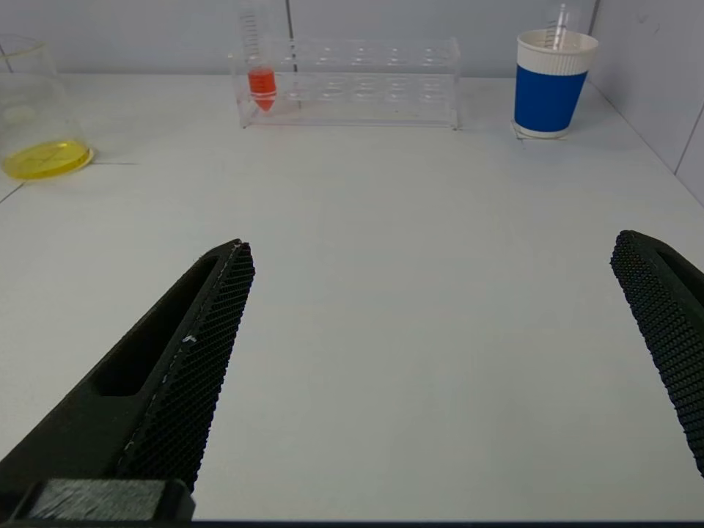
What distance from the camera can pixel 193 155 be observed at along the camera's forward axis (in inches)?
19.18

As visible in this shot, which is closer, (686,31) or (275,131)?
(686,31)

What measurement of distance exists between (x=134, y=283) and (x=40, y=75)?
0.222m

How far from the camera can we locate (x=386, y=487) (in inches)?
8.40

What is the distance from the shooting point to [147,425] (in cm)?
7.6

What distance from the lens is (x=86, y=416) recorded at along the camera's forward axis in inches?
3.03

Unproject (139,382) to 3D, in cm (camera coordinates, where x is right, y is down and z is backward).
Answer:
(-3.9, 2.2, -9.2)

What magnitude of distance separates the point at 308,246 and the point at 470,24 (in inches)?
17.36

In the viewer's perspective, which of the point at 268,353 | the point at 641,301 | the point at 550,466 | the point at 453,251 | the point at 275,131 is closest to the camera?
the point at 641,301

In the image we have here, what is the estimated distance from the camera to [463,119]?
530 millimetres

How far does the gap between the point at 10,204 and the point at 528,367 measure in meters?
0.433

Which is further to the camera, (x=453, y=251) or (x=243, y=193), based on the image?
(x=243, y=193)

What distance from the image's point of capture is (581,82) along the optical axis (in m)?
0.450

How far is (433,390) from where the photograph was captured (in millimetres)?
253

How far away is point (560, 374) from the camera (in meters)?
0.255

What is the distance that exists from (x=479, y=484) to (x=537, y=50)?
38.9cm

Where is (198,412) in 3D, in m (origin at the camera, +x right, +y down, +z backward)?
(-0.029, 0.028, -0.094)

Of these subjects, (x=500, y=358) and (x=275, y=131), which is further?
(x=275, y=131)

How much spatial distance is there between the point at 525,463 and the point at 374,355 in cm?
9.9

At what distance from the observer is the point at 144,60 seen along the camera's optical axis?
689mm

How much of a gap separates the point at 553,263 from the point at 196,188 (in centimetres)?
30.5

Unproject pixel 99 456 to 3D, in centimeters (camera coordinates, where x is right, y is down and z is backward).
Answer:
(-3.5, 2.7, -7.0)

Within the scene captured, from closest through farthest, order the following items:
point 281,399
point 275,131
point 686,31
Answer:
point 281,399
point 686,31
point 275,131
